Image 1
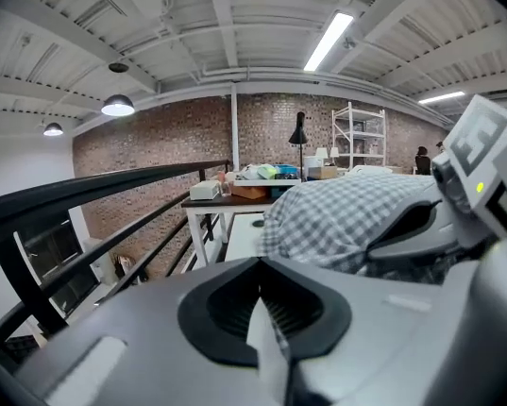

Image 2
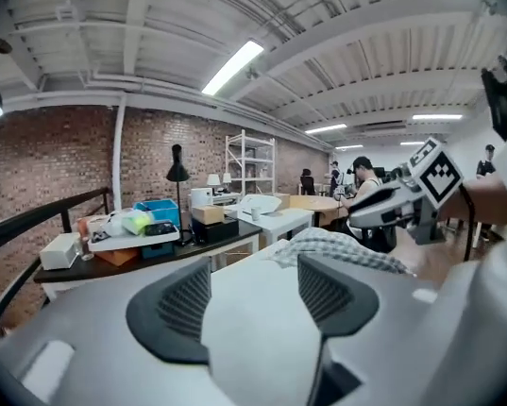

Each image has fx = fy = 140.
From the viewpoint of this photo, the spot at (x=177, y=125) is 2.33 m away.
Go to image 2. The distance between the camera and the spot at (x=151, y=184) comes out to 2.22 m.
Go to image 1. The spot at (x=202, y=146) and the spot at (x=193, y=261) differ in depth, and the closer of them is the spot at (x=193, y=261).
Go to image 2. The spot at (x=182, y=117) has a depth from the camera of 2.34 m.
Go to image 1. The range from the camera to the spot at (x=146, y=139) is 2.73 m.
